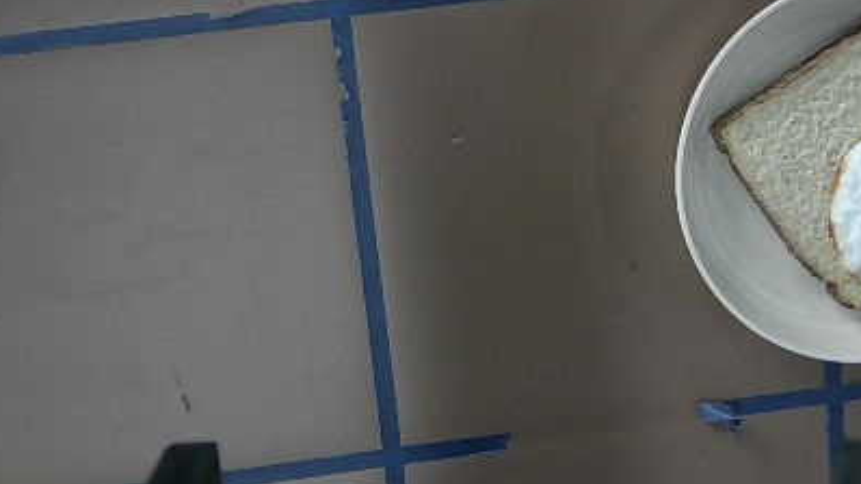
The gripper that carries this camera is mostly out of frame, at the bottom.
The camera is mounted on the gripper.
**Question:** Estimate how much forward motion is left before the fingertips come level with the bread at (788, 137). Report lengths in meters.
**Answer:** 0.349 m

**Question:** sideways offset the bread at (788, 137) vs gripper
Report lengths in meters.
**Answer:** Right 0.160 m

